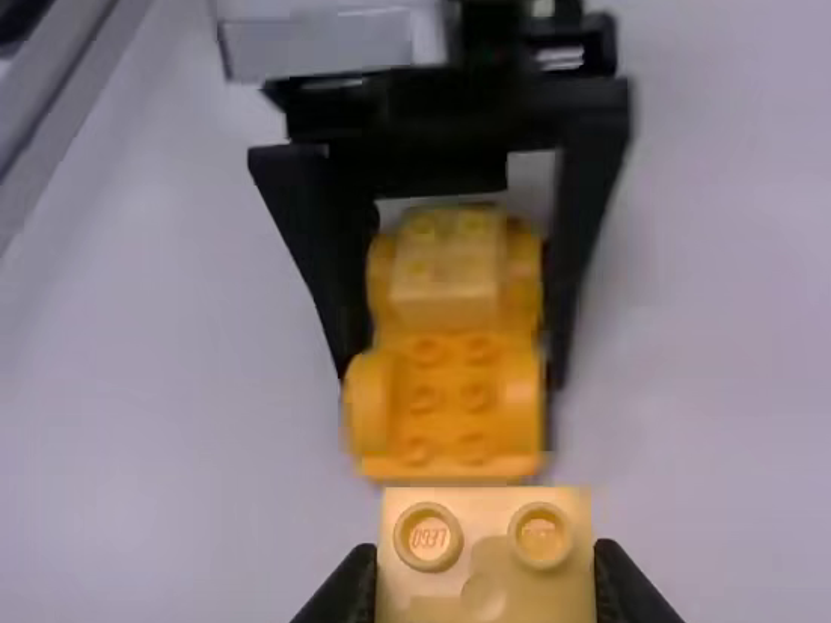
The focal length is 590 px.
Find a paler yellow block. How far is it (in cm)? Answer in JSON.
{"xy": [484, 592], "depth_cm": 8.7}
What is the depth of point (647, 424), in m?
0.18
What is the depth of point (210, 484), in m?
0.19
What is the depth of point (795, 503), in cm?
16.7
